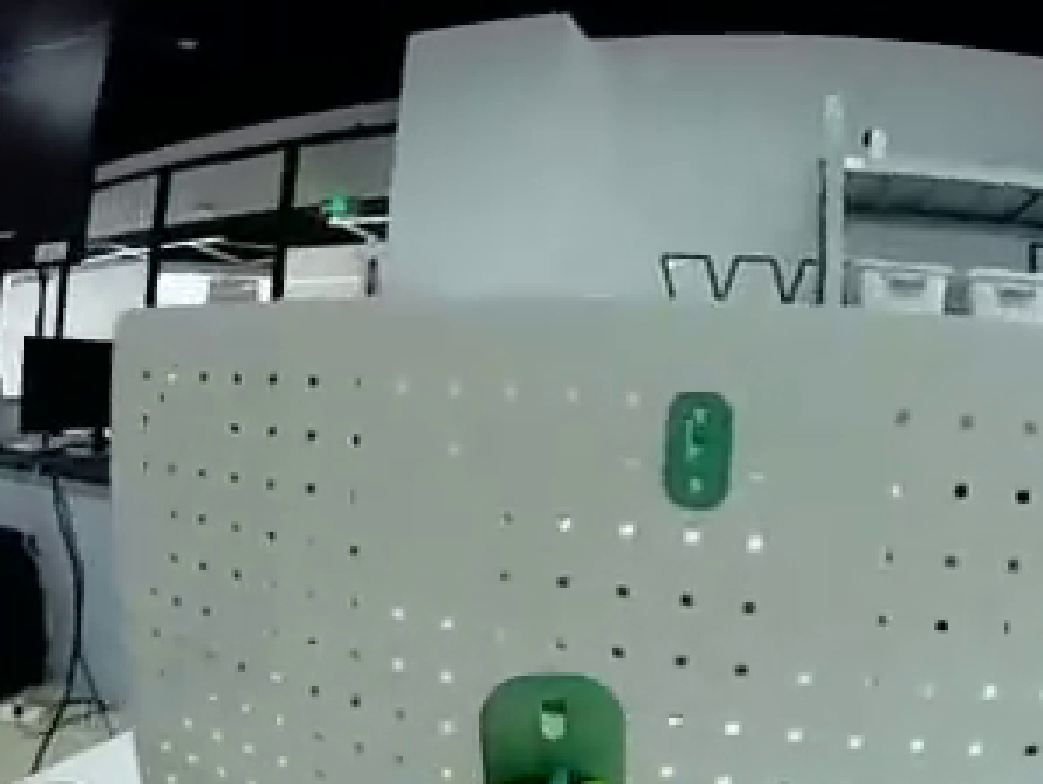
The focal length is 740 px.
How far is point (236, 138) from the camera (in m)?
3.998
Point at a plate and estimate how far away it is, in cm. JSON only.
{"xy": [957, 631], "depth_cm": 24.4}
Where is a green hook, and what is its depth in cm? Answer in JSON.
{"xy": [547, 733], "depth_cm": 12.1}
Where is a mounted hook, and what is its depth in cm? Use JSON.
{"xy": [694, 453], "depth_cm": 27.6}
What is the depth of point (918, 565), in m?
0.249
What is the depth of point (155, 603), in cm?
39.1
